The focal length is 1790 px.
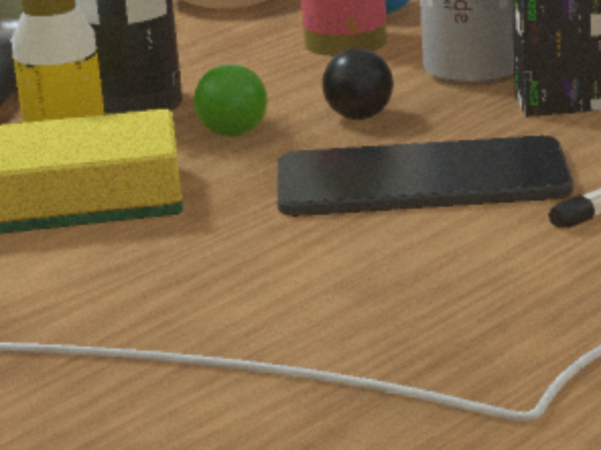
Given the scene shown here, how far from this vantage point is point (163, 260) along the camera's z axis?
35.95 inches

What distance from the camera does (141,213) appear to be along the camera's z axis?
961mm

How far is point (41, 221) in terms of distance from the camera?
957 millimetres

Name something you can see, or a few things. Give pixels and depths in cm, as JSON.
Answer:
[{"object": "sponge", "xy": [70, 173], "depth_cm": 94.7}, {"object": "plug", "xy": [579, 209], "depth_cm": 90.8}]

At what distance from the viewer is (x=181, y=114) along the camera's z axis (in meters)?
1.103

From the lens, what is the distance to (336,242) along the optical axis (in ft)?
3.010
